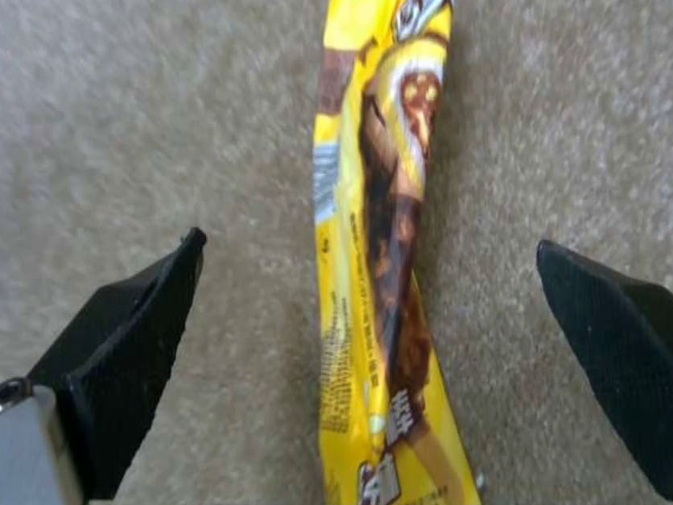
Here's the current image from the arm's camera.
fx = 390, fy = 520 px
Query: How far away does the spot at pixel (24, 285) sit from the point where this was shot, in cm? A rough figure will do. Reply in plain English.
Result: The camera is 18 cm from the spot at pixel (24, 285).
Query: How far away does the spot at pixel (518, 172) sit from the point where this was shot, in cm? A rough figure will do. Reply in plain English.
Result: The camera is 18 cm from the spot at pixel (518, 172).
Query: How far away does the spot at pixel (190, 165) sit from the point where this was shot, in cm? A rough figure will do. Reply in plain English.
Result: The camera is 19 cm from the spot at pixel (190, 165).
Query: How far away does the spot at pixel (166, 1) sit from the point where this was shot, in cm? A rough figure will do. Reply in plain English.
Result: The camera is 20 cm from the spot at pixel (166, 1).
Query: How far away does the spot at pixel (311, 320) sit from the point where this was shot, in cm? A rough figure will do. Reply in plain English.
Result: The camera is 17 cm from the spot at pixel (311, 320).
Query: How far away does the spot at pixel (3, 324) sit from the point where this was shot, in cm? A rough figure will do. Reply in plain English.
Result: The camera is 18 cm from the spot at pixel (3, 324).
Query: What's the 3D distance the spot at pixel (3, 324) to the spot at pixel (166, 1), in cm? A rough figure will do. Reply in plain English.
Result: About 14 cm.
